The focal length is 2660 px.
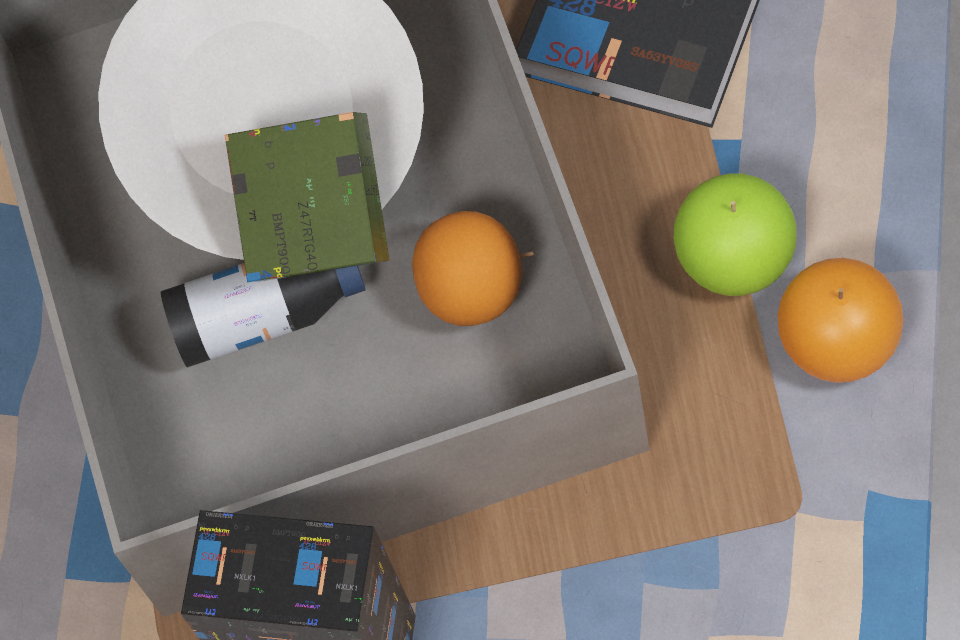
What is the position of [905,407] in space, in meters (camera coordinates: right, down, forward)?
(0.248, 0.051, 1.553)

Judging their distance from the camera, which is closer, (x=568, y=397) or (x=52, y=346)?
(x=568, y=397)

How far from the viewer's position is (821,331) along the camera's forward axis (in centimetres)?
151.2

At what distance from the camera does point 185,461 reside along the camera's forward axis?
1586 mm

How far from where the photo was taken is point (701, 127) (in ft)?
5.372

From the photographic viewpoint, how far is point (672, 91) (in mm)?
1621

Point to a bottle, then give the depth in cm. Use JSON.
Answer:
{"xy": [249, 308], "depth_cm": 157.1}

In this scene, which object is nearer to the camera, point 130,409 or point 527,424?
point 527,424

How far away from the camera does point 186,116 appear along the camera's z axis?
61.64 inches

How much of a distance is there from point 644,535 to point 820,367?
14.0 centimetres

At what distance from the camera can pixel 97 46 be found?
1705 mm

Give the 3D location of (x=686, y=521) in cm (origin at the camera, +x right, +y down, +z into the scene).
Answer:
(11.9, 11.6, 153.9)

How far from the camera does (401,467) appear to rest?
4.798ft

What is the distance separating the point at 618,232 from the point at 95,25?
0.370 m

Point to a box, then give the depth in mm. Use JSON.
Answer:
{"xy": [307, 197], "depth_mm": 1502}

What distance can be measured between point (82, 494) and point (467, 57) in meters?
0.363

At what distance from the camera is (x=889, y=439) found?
1.546m

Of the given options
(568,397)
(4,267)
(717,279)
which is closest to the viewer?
(568,397)

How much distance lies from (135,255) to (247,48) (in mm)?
158
